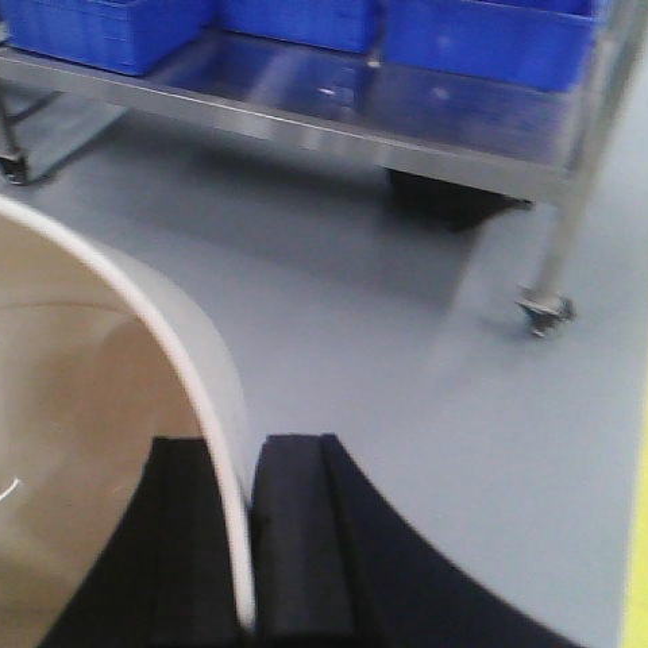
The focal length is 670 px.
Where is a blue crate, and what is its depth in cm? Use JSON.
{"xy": [533, 43], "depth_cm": 136.3}
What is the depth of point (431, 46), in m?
1.467
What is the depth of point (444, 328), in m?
1.425
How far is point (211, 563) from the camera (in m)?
0.090
